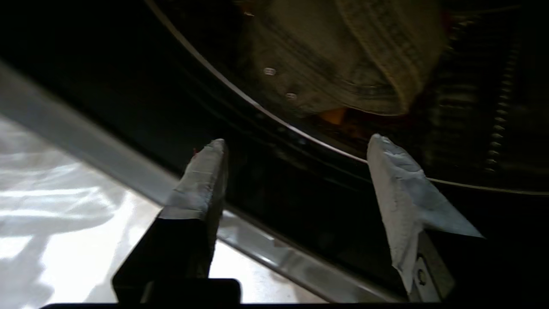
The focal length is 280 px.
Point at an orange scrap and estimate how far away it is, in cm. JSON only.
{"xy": [334, 115], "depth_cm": 27.4}
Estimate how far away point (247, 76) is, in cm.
27.0
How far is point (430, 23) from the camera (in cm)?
16.6
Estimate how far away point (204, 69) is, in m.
0.244
